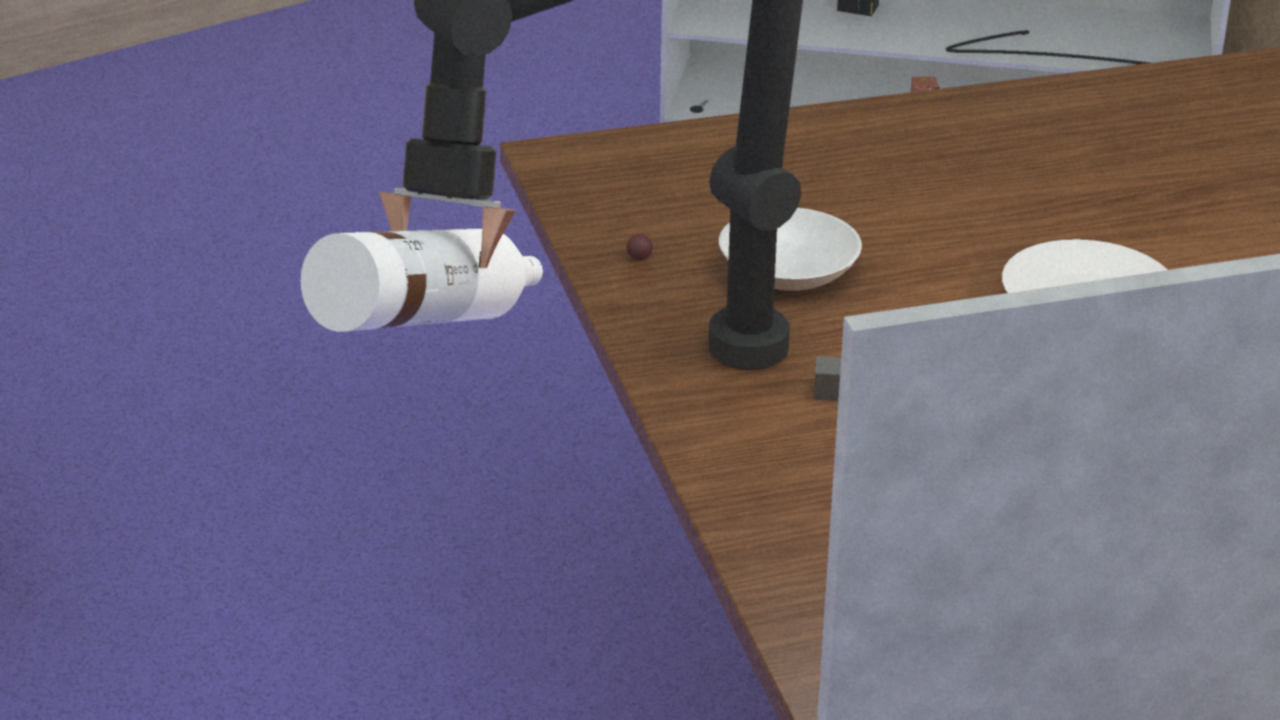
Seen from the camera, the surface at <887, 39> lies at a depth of 13 feet.
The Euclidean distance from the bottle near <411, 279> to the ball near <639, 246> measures 2 feet.
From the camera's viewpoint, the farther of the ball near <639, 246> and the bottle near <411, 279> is the ball.
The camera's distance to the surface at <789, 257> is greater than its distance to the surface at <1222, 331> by 3 feet.
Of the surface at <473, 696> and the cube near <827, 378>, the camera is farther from the surface at <473, 696>.
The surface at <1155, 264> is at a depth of 9 feet.
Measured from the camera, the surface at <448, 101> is 7 feet away.
